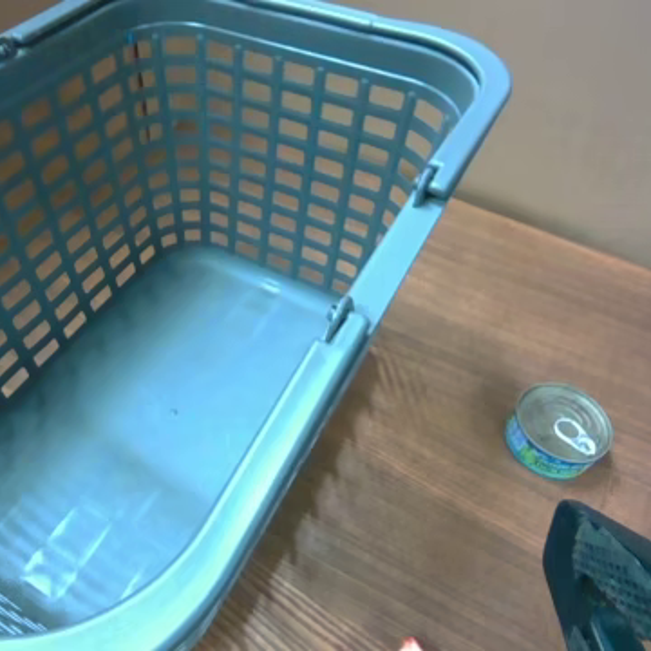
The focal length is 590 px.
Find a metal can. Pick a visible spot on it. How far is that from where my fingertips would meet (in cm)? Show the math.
Where the fingertips would meet: pixel (248, 534), depth ≈ 9.5 cm
Metal can: pixel (561, 433), depth ≈ 47.3 cm
Ahead = object depth - fingertip depth = 47.3 - 9.5 = 37.8 cm
Right of the fingertips ≈ 25.0 cm
Down from the fingertips ≈ 5.2 cm
Distance = √(ahead² + right² + down²) = √(37.8² + 25.0² + 5.2²) = 45.6 cm
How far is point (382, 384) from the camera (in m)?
0.541
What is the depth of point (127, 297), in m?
0.562
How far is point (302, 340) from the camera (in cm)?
54.0
